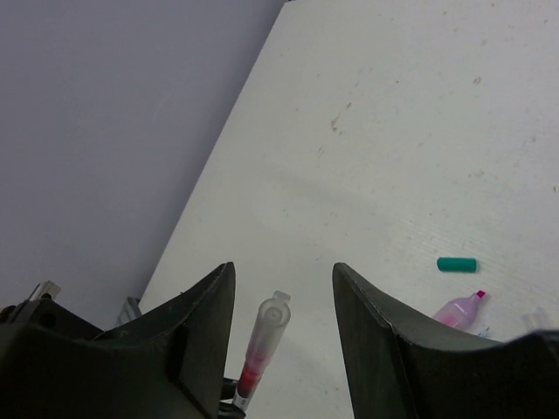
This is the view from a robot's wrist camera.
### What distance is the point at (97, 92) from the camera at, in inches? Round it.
about 23 in

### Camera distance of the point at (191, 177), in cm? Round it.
about 74 cm

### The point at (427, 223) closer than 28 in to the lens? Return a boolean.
true

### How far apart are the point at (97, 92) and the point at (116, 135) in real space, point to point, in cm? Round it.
about 8 cm

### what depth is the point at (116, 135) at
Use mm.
about 626 mm

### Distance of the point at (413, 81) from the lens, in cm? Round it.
about 41 cm

